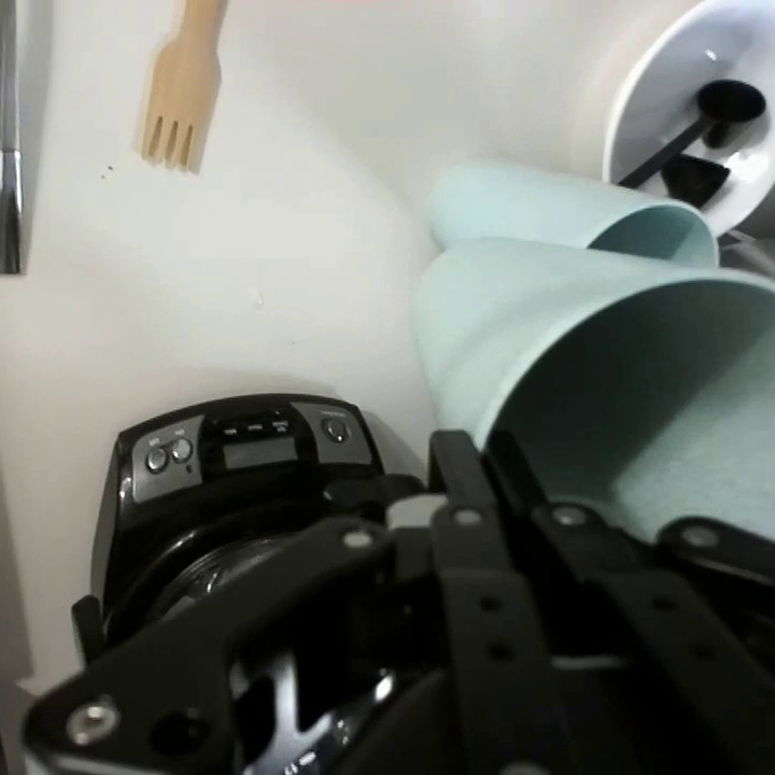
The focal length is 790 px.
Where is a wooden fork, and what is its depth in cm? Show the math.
Position in the image: (184, 82)
Edge pixels: (152, 76), (217, 87)
Size in pixels = √((217 - 152)² + (87 - 76)²) = 66 px
Physical size ≈ 2.8 cm
Depth = focal length · physical size / size in pixels = 790 · 2.8 / 66 = 33.5 cm
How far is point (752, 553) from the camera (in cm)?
11.6
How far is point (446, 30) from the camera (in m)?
0.368
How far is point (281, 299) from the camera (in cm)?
40.8
